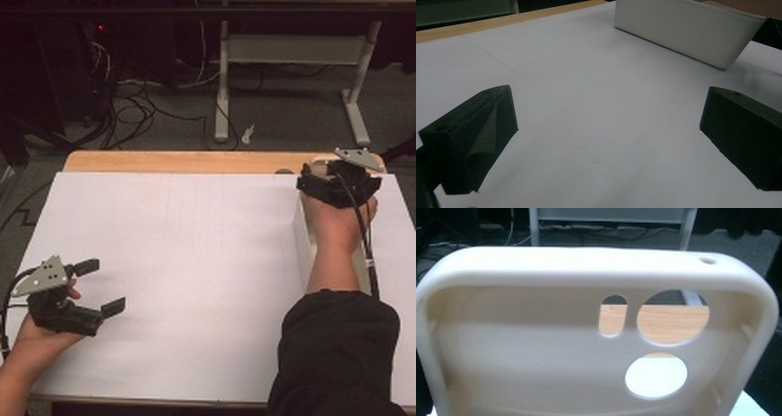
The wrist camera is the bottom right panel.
pixel [679, 412] further from lens than pixel [459, 315]
Yes or no? yes
Find the real distance, not the image one, between pixel [766, 325] and the cream phone case located at [591, 359]. A rough figure will do. 40 millimetres
Which object, the cream phone case located at [591, 359] or pixel [657, 234], has more distance to the camera? Farther: pixel [657, 234]
How far are pixel [560, 333] and pixel [553, 227] from each other? A rough figure will do. roughly 2062 millimetres
Is pixel [455, 409] at a shallower depth than pixel [553, 227]? Yes or no? yes
Tell me how far into the scene pixel [766, 325] sits, measured from the camera. A rough figure will do. Close to 71 millimetres.
In this picture, how far from the camera is pixel [560, 333]? A rough figure will do. I'd estimate 73 millimetres.
